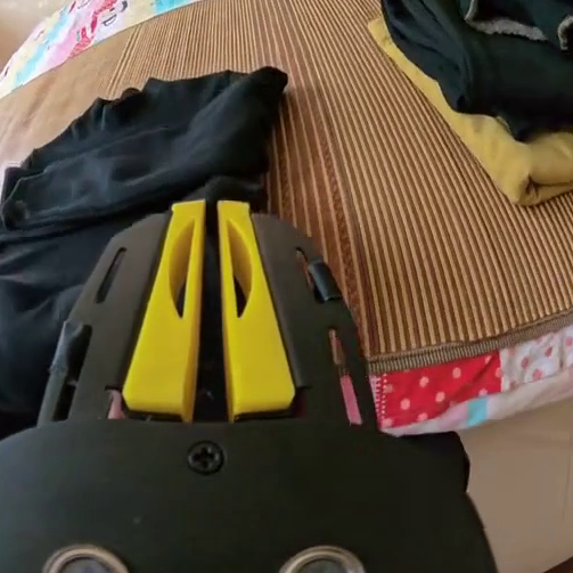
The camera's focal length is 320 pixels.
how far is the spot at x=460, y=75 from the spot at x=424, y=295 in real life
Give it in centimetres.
18.3 centimetres
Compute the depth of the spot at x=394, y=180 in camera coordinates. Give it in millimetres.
279 millimetres
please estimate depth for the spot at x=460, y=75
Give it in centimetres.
22.0 centimetres
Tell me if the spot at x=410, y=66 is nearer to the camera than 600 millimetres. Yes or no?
Yes
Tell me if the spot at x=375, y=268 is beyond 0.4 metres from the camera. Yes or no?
No
